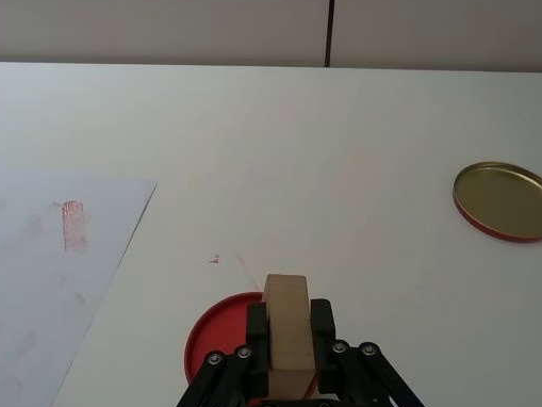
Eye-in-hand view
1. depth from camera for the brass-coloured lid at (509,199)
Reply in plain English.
26.8 centimeters.
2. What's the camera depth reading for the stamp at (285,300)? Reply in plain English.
The depth is 17.1 centimeters.
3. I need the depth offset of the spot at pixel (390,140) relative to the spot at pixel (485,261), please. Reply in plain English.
The spot at pixel (390,140) is 7.5 centimeters farther back.
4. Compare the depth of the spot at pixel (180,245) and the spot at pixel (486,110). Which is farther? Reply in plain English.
I think the spot at pixel (486,110).
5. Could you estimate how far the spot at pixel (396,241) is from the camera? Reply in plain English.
25.2 centimeters from the camera.
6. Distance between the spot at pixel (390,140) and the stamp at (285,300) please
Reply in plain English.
My estimate is 18.8 centimeters.
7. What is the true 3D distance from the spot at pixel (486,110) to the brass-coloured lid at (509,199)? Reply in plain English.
roughly 10.1 centimeters
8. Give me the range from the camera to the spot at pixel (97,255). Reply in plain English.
Looks like 24.9 centimeters.
